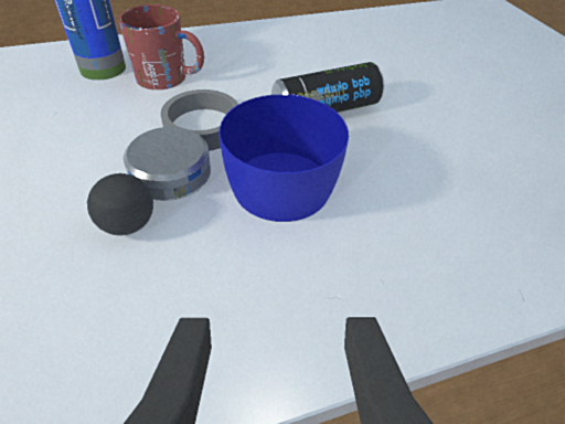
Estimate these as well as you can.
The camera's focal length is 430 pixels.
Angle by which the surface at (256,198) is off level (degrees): 82 deg
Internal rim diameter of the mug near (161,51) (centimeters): 6.7 cm
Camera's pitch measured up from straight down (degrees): 43 deg
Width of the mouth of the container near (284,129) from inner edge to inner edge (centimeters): 11.9 cm
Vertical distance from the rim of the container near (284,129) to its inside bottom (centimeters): 7.0 cm
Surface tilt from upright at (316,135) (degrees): 7 deg
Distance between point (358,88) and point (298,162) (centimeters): 12.5 cm
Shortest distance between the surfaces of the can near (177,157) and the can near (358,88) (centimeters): 10.5 cm
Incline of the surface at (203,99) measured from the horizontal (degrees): 90 deg
